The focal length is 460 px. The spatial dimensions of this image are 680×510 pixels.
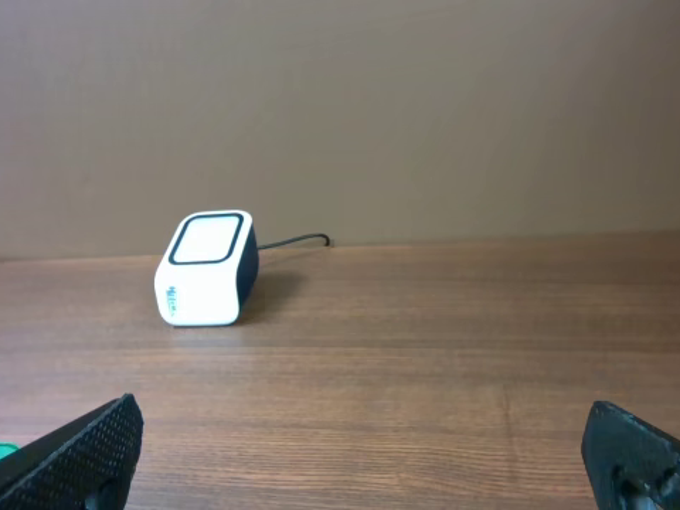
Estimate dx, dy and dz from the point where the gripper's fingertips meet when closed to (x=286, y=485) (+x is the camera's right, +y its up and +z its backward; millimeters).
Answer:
(-39, -116, -207)

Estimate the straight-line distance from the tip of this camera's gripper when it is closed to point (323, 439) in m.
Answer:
0.258

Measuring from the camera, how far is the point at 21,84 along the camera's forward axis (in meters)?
0.612

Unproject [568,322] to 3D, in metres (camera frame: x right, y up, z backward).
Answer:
(0.216, -0.064, -0.422)

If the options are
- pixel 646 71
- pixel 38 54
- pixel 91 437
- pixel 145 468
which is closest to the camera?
pixel 91 437

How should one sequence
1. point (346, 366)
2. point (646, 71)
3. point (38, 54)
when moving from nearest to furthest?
point (346, 366)
point (646, 71)
point (38, 54)

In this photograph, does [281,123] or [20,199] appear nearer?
[281,123]

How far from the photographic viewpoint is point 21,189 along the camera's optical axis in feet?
2.238

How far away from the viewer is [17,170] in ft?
2.198

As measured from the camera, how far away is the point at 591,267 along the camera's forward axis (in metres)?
0.512

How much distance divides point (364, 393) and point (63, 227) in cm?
56.6

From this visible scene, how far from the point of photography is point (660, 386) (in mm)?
336

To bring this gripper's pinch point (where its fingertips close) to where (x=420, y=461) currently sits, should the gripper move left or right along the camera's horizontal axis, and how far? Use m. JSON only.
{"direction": "right", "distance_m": 0.049}

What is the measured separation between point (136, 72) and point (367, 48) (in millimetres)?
291

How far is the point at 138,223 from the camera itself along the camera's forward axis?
680 millimetres

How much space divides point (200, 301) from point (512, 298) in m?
0.323

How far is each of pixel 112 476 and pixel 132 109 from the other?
611 millimetres

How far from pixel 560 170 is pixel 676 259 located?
0.166 m

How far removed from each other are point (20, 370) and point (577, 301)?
555 millimetres

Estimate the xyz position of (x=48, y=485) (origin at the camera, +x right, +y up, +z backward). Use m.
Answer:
(-0.043, -0.034, -0.070)

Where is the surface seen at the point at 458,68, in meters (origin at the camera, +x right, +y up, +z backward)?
(0.138, 0.217, -0.527)

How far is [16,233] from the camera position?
0.718m

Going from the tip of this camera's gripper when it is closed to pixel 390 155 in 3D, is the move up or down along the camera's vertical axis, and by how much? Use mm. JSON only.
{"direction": "up", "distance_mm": 162}

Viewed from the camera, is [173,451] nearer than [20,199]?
Yes

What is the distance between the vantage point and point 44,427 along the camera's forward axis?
1.255ft

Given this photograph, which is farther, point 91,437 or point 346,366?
point 346,366

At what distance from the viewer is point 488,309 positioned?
1.503ft
